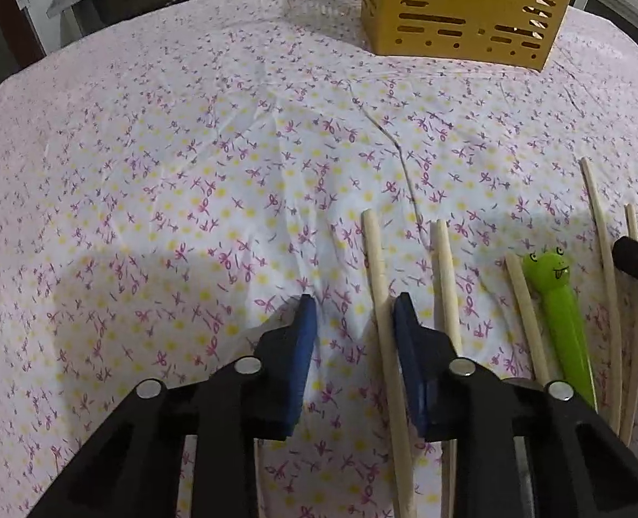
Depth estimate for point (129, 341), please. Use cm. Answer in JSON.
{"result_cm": 12.2}

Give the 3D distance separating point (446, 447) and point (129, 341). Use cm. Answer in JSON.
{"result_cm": 13.1}

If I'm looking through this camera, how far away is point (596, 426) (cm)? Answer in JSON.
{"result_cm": 4.4}

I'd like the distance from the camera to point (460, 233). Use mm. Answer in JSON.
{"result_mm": 138}

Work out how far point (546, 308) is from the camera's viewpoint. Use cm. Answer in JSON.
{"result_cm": 11.7}

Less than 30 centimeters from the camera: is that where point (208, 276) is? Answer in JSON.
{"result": true}

